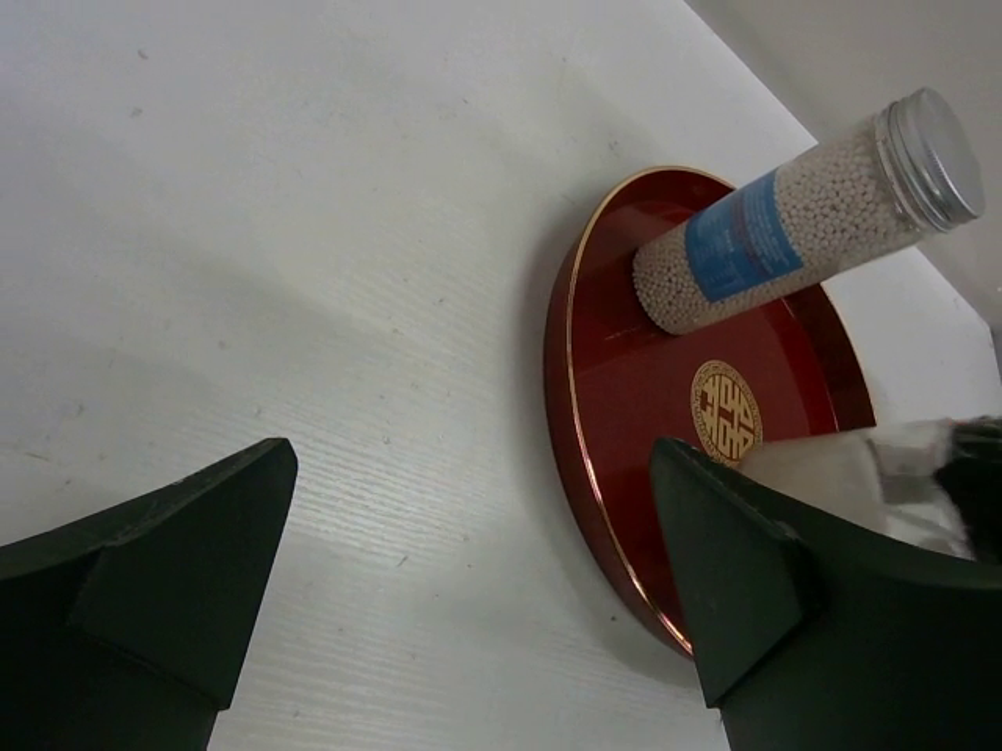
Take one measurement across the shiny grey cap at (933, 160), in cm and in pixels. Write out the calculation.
True size ≈ 5.4 cm
Endpoints: (906, 97), (961, 223)
Size in the image = √((961 − 906)² + (223 − 97)²) = 137 px
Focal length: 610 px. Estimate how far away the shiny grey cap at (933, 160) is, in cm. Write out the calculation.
Distance = focal length × true size ÷ size in the image = 610 × 5.4 ÷ 137 = 24.0 cm
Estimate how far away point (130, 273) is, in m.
0.195
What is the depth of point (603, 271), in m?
0.330
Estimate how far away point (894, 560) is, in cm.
7.2
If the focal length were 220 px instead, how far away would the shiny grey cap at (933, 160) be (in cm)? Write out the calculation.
Distance = focal length × true size ÷ size in the image = 220 × 5.4 ÷ 137 = 8.7 cm
